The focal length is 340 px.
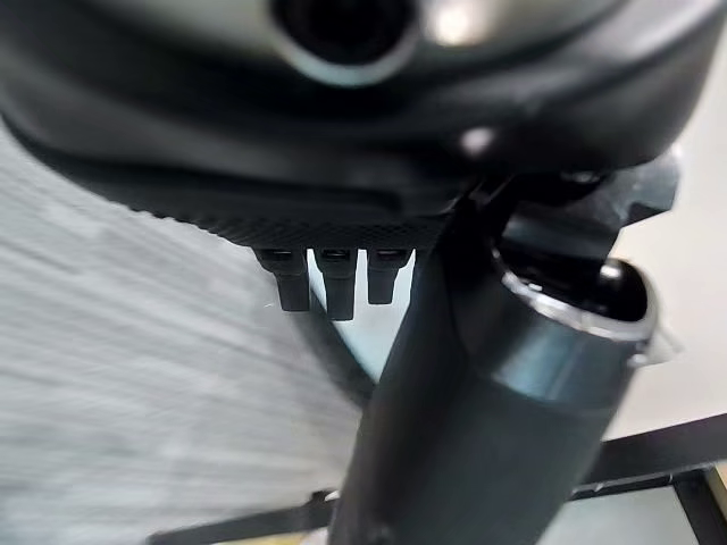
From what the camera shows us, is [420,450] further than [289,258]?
No

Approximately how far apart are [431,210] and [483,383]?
0.03 m

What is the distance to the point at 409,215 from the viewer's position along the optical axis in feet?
0.24

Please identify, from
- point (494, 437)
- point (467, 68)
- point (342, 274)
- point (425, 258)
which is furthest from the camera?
point (342, 274)

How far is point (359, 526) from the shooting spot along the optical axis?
0.09 metres

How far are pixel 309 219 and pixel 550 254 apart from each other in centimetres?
4.8

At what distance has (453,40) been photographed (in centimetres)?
4.2

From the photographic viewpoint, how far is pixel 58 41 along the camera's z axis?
0.04 meters

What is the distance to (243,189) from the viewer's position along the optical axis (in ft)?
0.20

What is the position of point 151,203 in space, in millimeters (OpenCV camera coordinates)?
(-42, -15, 63)

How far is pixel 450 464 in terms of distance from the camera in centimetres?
7.0

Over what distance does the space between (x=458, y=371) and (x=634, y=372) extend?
1.20 inches

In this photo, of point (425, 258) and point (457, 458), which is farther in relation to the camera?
point (425, 258)

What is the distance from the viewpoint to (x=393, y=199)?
0.209 ft

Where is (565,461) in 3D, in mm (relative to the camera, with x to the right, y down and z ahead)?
(35, 34, 66)

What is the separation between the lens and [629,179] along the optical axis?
2.37 inches

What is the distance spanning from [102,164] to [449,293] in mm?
61

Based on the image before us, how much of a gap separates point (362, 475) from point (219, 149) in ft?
0.26

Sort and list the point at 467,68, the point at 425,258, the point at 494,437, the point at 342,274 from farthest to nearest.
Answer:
the point at 342,274 → the point at 425,258 → the point at 494,437 → the point at 467,68

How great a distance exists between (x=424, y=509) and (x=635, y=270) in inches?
2.51

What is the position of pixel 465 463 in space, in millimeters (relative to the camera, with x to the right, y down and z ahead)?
(17, 36, 69)

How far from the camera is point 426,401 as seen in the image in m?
0.07

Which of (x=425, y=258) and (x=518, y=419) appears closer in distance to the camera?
(x=518, y=419)
